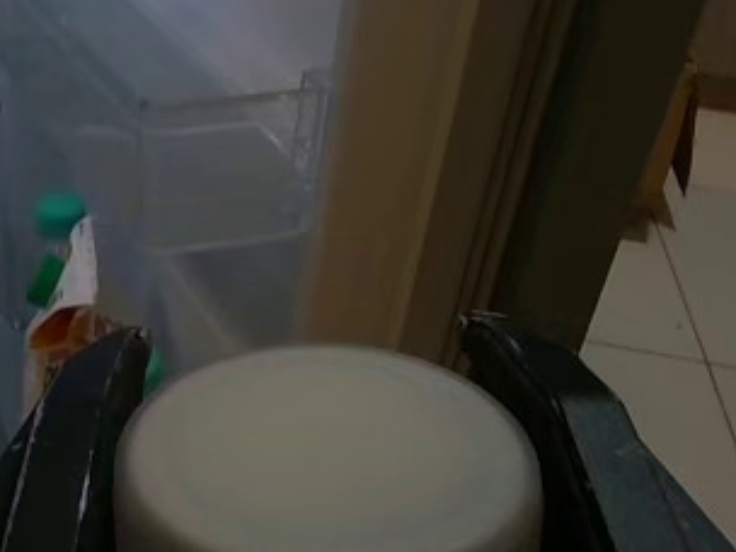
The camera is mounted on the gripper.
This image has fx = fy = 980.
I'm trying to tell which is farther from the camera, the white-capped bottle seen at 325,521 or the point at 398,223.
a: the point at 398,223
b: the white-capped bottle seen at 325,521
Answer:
a
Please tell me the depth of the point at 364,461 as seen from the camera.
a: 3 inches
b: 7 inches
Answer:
a
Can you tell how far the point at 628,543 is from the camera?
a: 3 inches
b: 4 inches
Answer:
a
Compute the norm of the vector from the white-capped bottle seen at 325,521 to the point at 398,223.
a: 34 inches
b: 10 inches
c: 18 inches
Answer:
b
